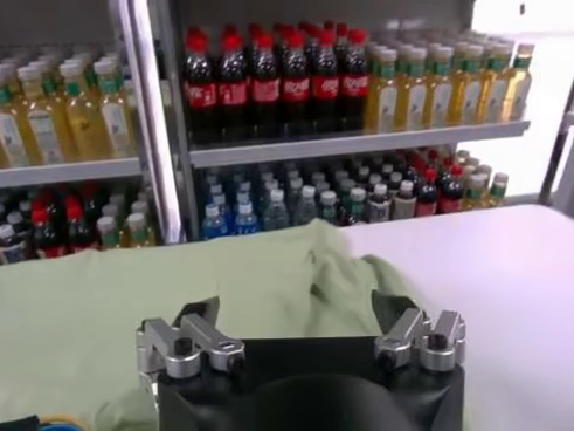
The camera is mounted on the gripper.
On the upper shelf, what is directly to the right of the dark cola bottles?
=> bottles of yellow drink
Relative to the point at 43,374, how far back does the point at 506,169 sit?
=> 1448 mm
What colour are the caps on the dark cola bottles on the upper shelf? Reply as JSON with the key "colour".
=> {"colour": "red"}
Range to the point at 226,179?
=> 1135 mm
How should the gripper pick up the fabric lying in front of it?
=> Pinch a raised fold gently and lift slowly so the fabric doesn't slip or snag.
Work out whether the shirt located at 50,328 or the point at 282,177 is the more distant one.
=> the point at 282,177
